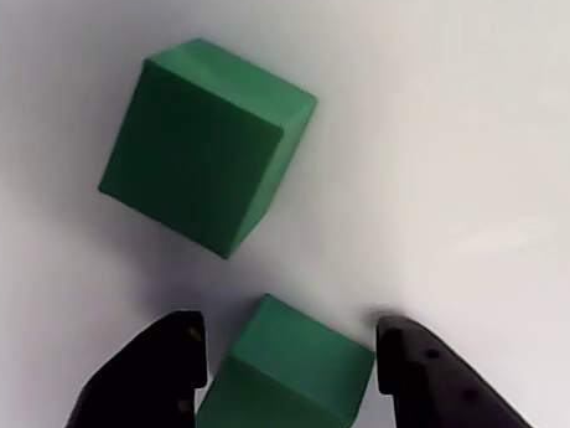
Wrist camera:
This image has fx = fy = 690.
If you stretched a string from the spot at (496, 58) straight to the spot at (267, 46), how long would it be? Measure in centimeters. Tell me briefly.

It comes to 3.4 centimeters.

So how far away from us is the spot at (214, 70) in this picture? Measure in centimeters. Tell me briefly.

Around 8.7 centimeters.

distance the spot at (478, 103) and the spot at (554, 393)
Measure in centimeters. Tell me briefly.

Somewhere around 5.3 centimeters.

Estimate depth: the spot at (267, 46). Measure in centimeters. Tell me briefly.

About 9.7 centimeters from the camera.

How far away does the spot at (496, 58) sit from the point where this was shot? Measure in centimeters. Tell me briefly.

Looks like 9.3 centimeters.

Can you tell me whether the spot at (217, 201) or the spot at (554, 361) is closer to the camera? Tell me briefly.

Looks like the spot at (217, 201).

I'm checking: the spot at (554, 393) further than 5.5 centimeters from the camera? Yes or no?

Yes

